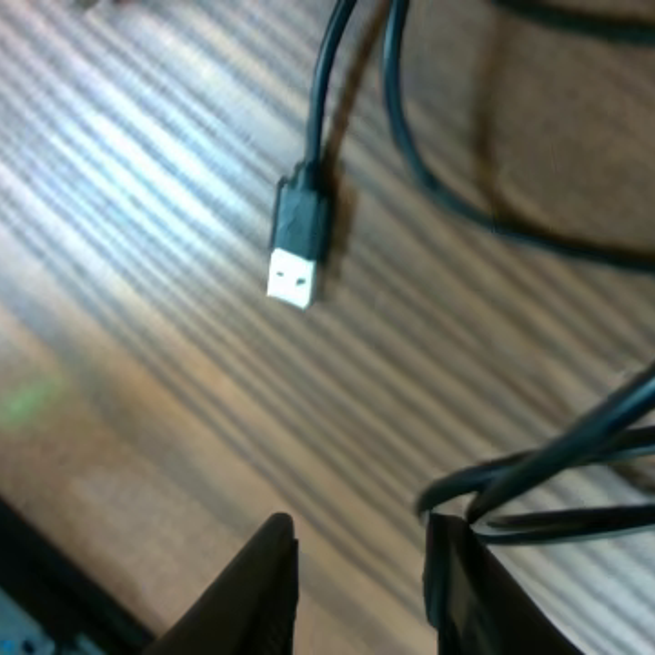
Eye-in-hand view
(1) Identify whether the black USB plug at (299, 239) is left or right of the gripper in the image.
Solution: left
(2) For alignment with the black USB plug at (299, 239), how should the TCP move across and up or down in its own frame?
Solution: left by 1.7 cm and up by 3.2 cm
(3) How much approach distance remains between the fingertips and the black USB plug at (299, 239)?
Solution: around 6.4 cm
